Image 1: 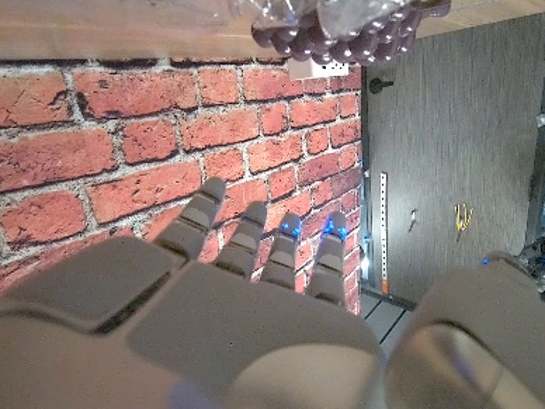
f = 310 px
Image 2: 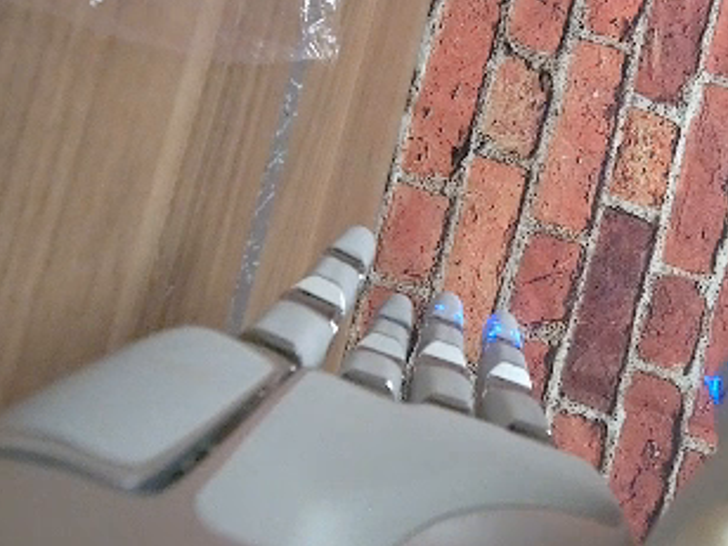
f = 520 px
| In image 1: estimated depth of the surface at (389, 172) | 198.6 centimeters |
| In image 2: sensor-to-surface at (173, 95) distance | 19.4 centimeters |
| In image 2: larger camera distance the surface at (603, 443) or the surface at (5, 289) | the surface at (603, 443) |
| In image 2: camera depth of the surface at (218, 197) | 23.6 centimeters |
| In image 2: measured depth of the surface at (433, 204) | 51.7 centimeters |
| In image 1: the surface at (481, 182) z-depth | 156.3 centimeters |
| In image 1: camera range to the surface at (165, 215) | 55.8 centimeters |
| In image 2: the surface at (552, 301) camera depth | 48.5 centimeters |
